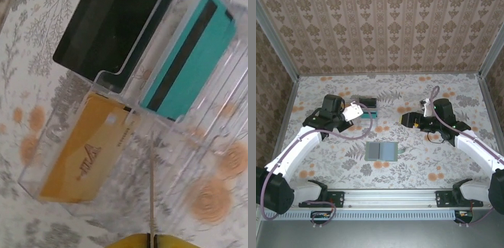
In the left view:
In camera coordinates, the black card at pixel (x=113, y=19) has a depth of 21.0 cm.
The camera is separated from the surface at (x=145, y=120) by 29.7 cm.
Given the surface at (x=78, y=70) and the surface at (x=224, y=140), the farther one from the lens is the surface at (x=224, y=140).
